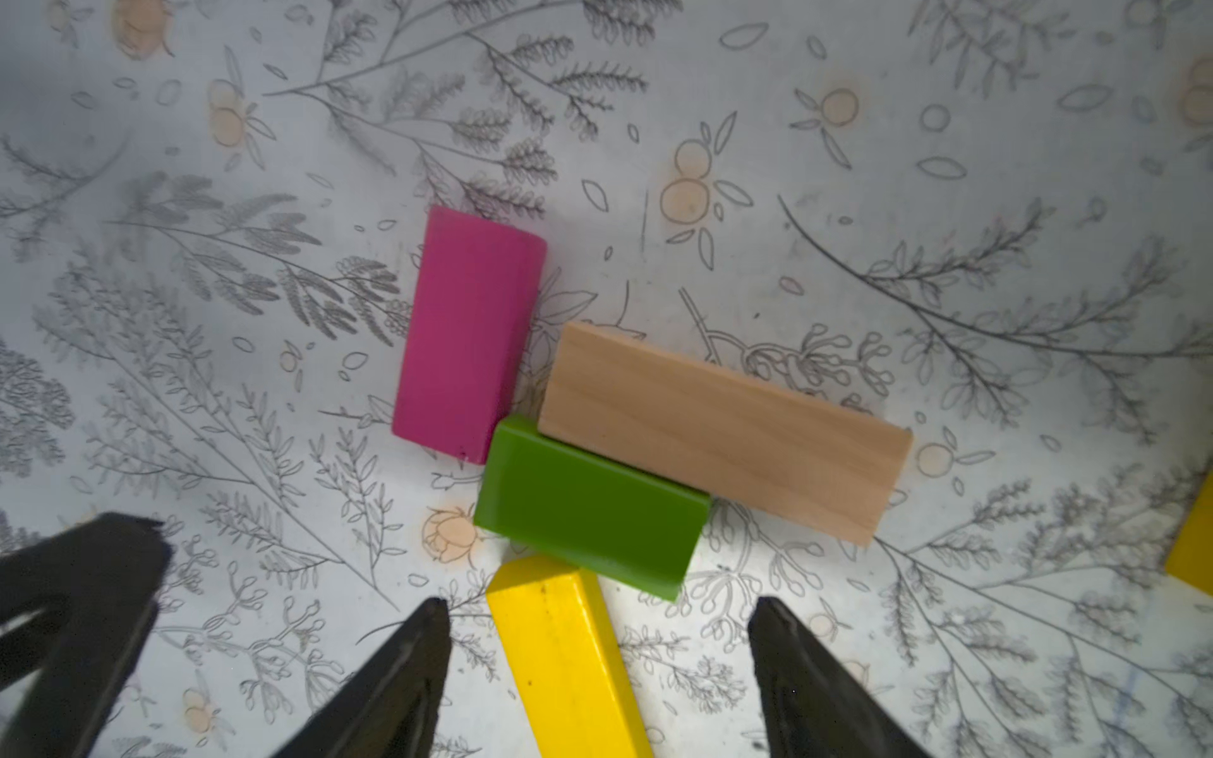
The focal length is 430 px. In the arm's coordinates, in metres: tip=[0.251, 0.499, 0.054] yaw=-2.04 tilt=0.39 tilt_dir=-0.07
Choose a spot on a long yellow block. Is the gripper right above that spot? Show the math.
Long yellow block: at (567, 655)
Going straight down, the gripper lands at: (615, 566)
Offset right in the image: about -0.013 m
Offset up in the image: about -0.027 m
Image right, in the arm's axes = (cos(yaw), sin(yaw)) = (cos(-2.04), sin(-2.04)) = (-0.452, -0.892)
Image up, in the arm's axes = (-sin(yaw), cos(yaw)) = (0.892, -0.452)
Move = offset right * image right + offset up * image up = -0.013 * (-0.452, -0.892) + (-0.027) * (0.892, -0.452) = (-0.018, 0.024) m
Target = tip + move = (0.251, 0.499) + (-0.018, 0.024) = (0.233, 0.523) m
Length of the move = sqrt((-0.018)^2 + 0.024^2) = 0.030 m
Lined up (within 0.02 m)? 0.030 >= 0.02, so no
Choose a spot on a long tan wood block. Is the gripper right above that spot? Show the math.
Long tan wood block: at (723, 432)
Going straight down, the gripper lands at: (615, 566)
Offset right in the image: about 0.028 m
Offset up in the image: about 0.036 m
Image right, in the arm's axes = (cos(yaw), sin(yaw)) = (cos(-2.04), sin(-2.04)) = (-0.452, -0.892)
Image up, in the arm's axes = (-sin(yaw), cos(yaw)) = (0.892, -0.452)
Move = offset right * image right + offset up * image up = 0.028 * (-0.452, -0.892) + 0.036 * (0.892, -0.452) = (0.019, -0.041) m
Target = tip + move = (0.251, 0.499) + (0.019, -0.041) = (0.270, 0.458) m
Length of the move = sqrt(0.019^2 + (-0.041)^2) = 0.045 m
Lined up (within 0.02 m)? 0.045 >= 0.02, so no
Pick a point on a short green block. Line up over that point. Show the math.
Short green block: at (590, 509)
Going straight down, the gripper lands at: (615, 566)
Offset right in the image: about -0.007 m
Offset up in the image: about 0.016 m
Image right, in the arm's axes = (cos(yaw), sin(yaw)) = (cos(-2.04), sin(-2.04)) = (-0.452, -0.892)
Image up, in the arm's axes = (-sin(yaw), cos(yaw)) = (0.892, -0.452)
Move = offset right * image right + offset up * image up = -0.007 * (-0.452, -0.892) + 0.016 * (0.892, -0.452) = (0.017, -0.001) m
Target = tip + move = (0.251, 0.499) + (0.017, -0.001) = (0.268, 0.498) m
Length of the move = sqrt(0.017^2 + (-0.001)^2) = 0.017 m
Lined up before moving (within 0.02 m)? 0.017 < 0.02, so yes
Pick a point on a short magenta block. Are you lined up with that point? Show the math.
Short magenta block: at (469, 337)
Going straight down, the gripper lands at: (615, 566)
Offset right in the image: about -0.039 m
Offset up in the image: about 0.059 m
Image right, in the arm's axes = (cos(yaw), sin(yaw)) = (cos(-2.04), sin(-2.04)) = (-0.452, -0.892)
Image up, in the arm's axes = (-sin(yaw), cos(yaw)) = (0.892, -0.452)
Move = offset right * image right + offset up * image up = -0.039 * (-0.452, -0.892) + 0.059 * (0.892, -0.452) = (0.070, 0.008) m
Target = tip + move = (0.251, 0.499) + (0.070, 0.008) = (0.321, 0.507) m
Length of the move = sqrt(0.070^2 + 0.008^2) = 0.070 m
Lined up (within 0.02 m)? 0.070 >= 0.02, so no
